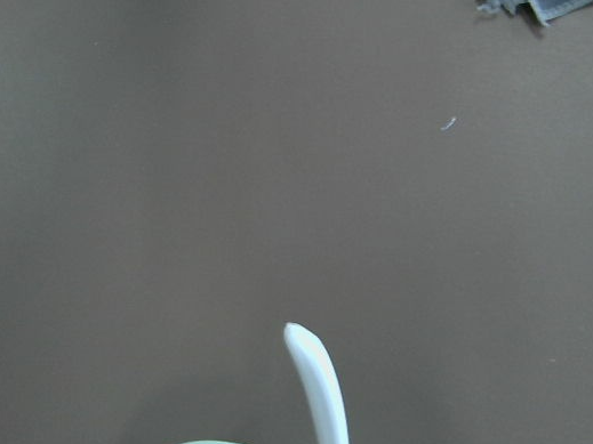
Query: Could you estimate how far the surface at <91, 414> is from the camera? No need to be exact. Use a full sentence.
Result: The camera sees the surface at <91, 414> at a depth of 34 cm.
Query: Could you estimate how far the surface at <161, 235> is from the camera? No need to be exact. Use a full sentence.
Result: The camera sees the surface at <161, 235> at a depth of 36 cm.
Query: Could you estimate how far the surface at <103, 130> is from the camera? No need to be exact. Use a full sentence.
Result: The camera sees the surface at <103, 130> at a depth of 39 cm.
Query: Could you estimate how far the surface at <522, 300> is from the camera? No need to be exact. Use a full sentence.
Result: The camera sees the surface at <522, 300> at a depth of 29 cm.
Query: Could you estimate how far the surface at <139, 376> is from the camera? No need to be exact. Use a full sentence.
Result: The camera sees the surface at <139, 376> at a depth of 34 cm.
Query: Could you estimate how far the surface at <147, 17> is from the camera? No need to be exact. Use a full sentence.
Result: The camera sees the surface at <147, 17> at a depth of 40 cm.
